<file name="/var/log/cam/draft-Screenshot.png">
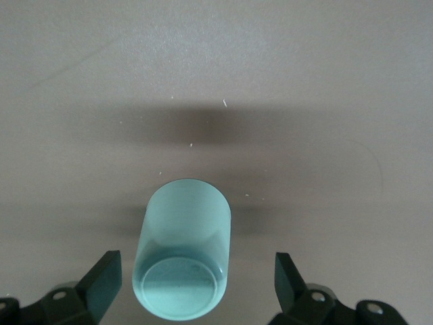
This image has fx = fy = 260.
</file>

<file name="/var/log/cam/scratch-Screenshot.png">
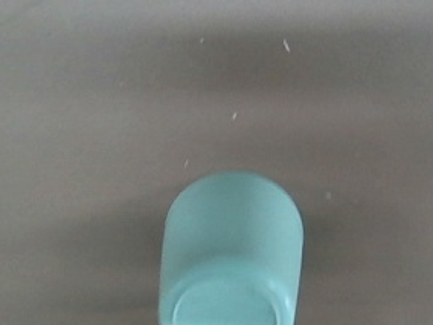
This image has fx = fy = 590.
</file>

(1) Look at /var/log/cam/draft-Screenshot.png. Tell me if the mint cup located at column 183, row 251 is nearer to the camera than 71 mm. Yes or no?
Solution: No
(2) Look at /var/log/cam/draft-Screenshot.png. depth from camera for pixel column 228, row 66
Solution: 193 mm from the camera.
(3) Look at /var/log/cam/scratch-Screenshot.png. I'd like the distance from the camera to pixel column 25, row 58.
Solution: Roughly 294 mm.
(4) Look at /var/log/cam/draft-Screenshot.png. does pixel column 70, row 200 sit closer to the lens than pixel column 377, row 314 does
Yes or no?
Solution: No
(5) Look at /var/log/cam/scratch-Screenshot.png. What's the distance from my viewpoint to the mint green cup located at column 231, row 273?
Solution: About 230 mm.
